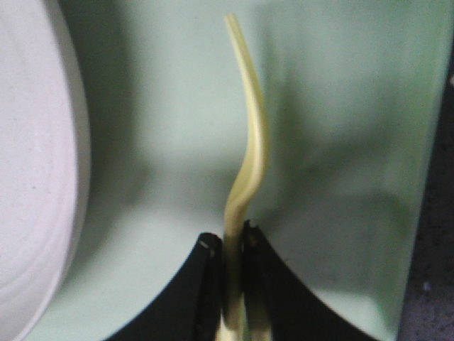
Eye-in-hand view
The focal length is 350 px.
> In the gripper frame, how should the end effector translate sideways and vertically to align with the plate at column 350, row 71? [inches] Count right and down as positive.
(+1.4, -2.3)
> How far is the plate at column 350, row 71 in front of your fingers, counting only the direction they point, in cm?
1.7
